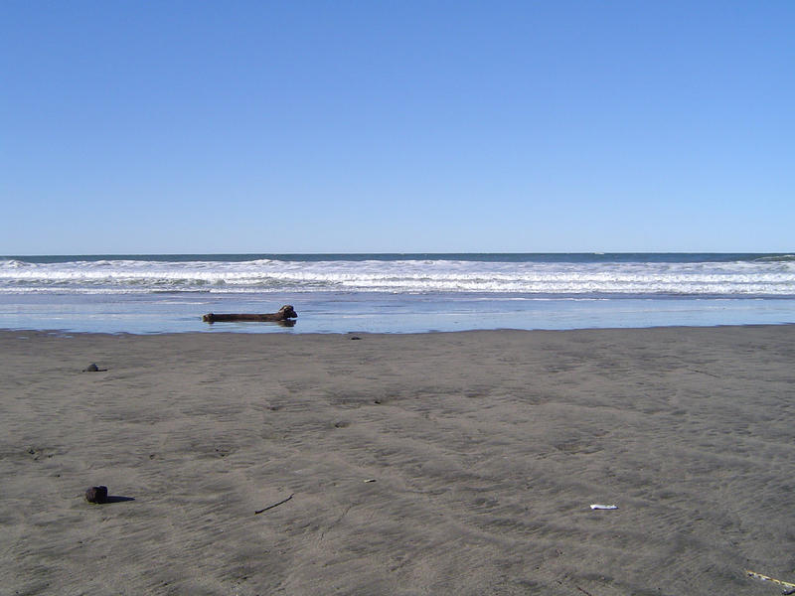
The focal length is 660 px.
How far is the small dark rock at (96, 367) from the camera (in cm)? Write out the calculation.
Edges: (83, 369), (107, 369)
Physical size ≈ 28.1 cm
Apparent size = 107 - 83 = 24 px
Depth = focal length * physical size / apparent size = 660 * 28.1 / 24 = 772.8 cm
